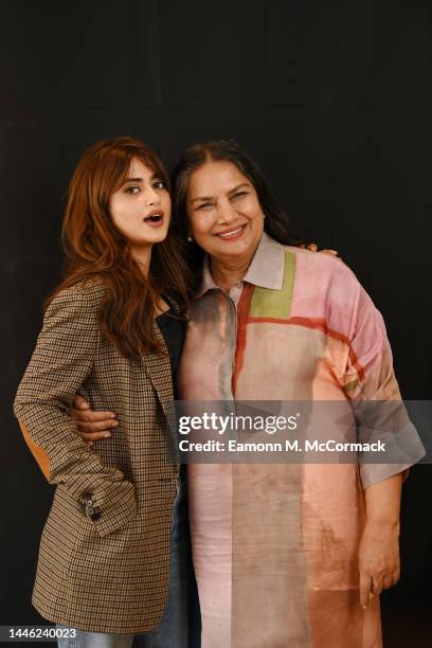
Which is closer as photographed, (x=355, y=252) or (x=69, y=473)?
(x=69, y=473)

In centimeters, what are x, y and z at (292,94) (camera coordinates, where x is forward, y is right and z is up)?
(209, 19, 58)

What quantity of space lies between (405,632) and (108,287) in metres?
1.24

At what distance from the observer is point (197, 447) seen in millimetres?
1883

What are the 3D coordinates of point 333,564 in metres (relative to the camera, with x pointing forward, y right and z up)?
(1.90, 0.27, -0.55)

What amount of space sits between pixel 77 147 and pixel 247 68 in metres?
0.48

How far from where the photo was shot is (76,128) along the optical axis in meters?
2.14

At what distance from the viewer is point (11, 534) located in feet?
7.39

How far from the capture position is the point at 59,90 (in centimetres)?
213

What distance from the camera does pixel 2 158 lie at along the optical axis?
7.08 ft

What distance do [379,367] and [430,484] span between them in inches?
19.8

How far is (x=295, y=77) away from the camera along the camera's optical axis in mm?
2080

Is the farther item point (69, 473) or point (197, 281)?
point (197, 281)

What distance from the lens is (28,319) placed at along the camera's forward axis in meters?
2.21

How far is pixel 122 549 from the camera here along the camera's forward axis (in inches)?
67.5

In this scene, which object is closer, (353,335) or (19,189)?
(353,335)

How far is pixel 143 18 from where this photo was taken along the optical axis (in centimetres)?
210

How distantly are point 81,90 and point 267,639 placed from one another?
4.69ft

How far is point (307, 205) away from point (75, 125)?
64 centimetres

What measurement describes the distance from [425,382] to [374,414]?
1.05ft

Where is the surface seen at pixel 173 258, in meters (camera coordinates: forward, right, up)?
(1.93, -0.10, 0.15)
